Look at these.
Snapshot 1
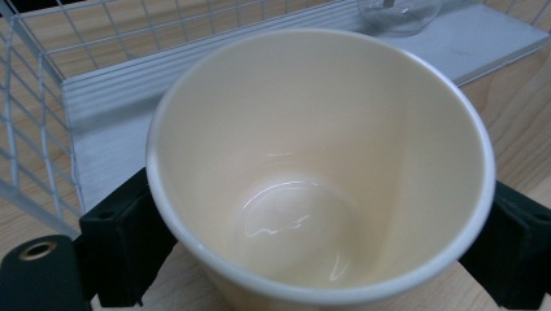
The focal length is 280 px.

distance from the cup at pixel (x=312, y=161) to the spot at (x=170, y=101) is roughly 2.9 inches
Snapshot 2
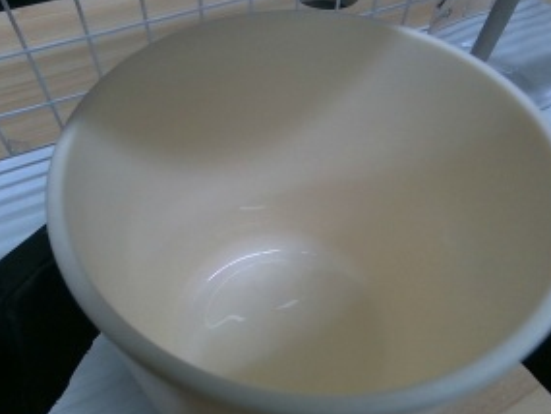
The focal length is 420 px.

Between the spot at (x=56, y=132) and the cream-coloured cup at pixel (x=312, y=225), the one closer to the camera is the cream-coloured cup at pixel (x=312, y=225).
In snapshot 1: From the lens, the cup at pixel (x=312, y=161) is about 5.1 inches away.
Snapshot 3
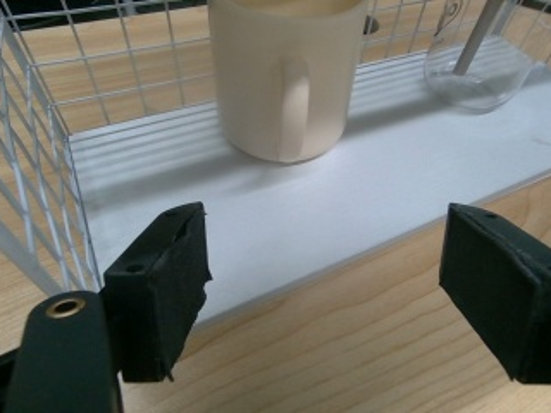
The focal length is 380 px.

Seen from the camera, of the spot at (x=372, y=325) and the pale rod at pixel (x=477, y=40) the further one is the pale rod at pixel (x=477, y=40).
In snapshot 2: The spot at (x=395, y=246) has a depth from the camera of 4.4 inches.
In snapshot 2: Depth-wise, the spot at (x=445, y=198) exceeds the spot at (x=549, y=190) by 0.9 inches.
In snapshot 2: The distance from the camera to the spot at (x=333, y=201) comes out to 4.8 inches.
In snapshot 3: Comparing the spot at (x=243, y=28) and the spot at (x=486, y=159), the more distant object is the spot at (x=486, y=159).
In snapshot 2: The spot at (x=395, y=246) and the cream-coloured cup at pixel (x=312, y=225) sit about 1.1 inches from each other.
